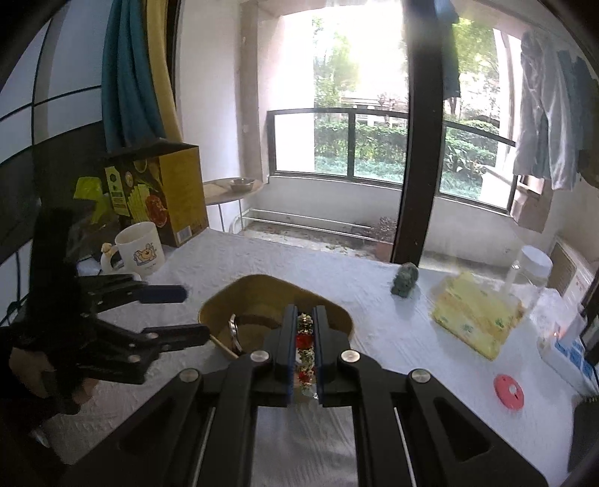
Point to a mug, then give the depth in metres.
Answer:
[140,253], 0.359 metres

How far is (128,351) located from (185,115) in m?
1.67

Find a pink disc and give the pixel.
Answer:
[508,392]

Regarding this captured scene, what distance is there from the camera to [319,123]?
1771mm

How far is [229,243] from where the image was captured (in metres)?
0.49

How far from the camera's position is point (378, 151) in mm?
1694

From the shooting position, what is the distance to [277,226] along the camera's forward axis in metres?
2.20

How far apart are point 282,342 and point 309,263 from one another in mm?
338

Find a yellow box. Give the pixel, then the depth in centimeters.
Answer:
(165, 195), 41.0 centimeters

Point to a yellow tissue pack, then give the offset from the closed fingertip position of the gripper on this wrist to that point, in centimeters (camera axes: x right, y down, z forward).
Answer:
(476,318), offset (22.0, 5.0, 9.2)

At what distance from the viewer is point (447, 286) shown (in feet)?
0.89

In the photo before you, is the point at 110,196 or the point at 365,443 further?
the point at 110,196

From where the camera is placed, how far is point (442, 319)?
0.26 meters

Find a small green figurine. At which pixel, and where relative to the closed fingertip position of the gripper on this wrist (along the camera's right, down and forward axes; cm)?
[404, 279], offset (15.3, 0.6, 19.1)

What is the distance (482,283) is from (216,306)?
0.36 metres

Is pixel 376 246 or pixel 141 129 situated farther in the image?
pixel 376 246

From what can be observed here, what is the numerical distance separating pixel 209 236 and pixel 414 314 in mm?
467

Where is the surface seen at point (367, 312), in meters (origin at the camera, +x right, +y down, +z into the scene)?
(0.092, 0.087, 0.308)

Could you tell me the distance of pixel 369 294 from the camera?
0.34m

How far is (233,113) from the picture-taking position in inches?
65.86

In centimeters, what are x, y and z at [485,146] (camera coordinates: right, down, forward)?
(147.6, -84.7, 126.4)

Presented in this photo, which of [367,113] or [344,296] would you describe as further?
[367,113]
